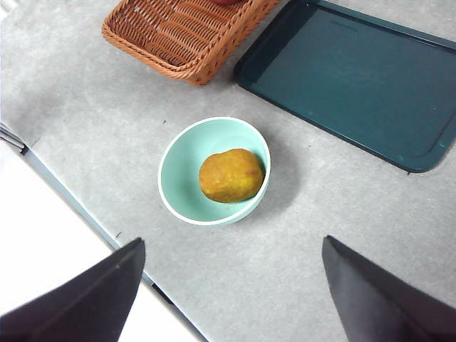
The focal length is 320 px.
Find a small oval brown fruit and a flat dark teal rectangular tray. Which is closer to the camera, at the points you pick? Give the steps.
Small oval brown fruit: at (230, 175), depth ≈ 32.8 cm
Flat dark teal rectangular tray: at (356, 83), depth ≈ 38.1 cm
Comparison: 32.8 < 38.1
Closer to the camera: small oval brown fruit
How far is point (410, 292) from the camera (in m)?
0.081
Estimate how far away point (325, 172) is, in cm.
35.1
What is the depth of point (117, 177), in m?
0.422
